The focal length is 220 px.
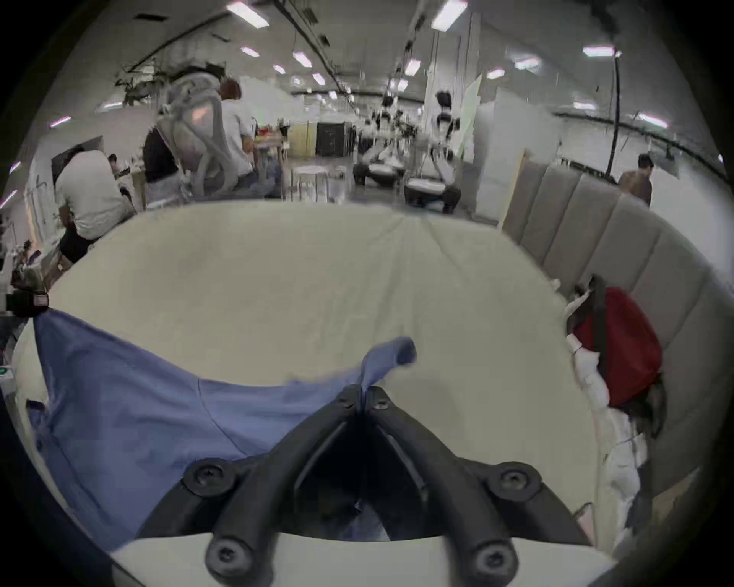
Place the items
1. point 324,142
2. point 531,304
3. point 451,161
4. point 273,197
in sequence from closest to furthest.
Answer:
point 531,304 → point 273,197 → point 451,161 → point 324,142

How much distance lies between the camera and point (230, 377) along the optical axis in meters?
0.23

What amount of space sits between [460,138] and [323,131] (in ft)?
15.56

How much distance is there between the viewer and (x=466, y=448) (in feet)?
0.63

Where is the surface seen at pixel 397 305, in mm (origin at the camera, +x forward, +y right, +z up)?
(367, 51, -20)

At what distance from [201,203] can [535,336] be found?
4.222 feet

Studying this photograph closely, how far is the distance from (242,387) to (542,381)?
43.2cm

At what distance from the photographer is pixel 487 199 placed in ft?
7.79

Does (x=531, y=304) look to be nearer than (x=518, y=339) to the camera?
No

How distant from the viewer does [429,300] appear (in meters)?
0.39

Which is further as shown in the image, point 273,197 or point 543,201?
point 273,197

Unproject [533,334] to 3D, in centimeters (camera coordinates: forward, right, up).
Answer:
(33.9, 32.4, -7.8)

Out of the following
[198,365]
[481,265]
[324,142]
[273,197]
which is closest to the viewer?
[198,365]

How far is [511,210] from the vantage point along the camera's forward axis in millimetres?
730

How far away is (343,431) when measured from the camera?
7.6 cm

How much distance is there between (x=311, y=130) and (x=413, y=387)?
714.7 centimetres

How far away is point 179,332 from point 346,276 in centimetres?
31.9

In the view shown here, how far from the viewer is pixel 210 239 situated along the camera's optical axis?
19.67 inches

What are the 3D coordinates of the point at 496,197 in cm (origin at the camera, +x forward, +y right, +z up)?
(231.3, 167.5, 125.2)

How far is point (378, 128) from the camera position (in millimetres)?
2669

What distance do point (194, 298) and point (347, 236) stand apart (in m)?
0.39

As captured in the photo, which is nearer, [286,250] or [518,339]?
[518,339]

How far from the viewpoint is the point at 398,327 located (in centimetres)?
32.9
